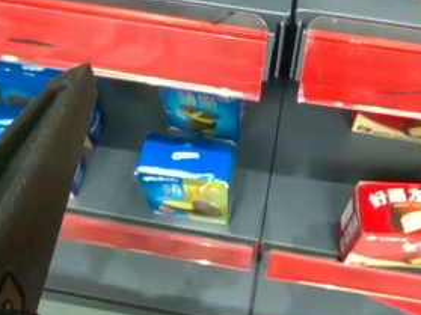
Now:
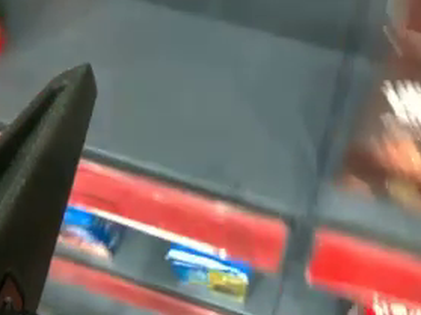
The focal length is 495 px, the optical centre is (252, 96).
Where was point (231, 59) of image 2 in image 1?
out of view
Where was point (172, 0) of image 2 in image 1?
out of view
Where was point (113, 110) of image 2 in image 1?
out of view
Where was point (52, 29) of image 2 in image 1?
out of view
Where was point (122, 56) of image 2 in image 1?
out of view
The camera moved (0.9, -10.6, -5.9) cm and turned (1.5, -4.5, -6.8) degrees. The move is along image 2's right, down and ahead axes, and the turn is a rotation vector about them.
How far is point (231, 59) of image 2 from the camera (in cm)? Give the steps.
In image 1: out of view, so can't triangulate
Depth ≈ 37.2 cm
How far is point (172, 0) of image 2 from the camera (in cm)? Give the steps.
In image 1: out of view, so can't triangulate
Depth ≈ 40.3 cm
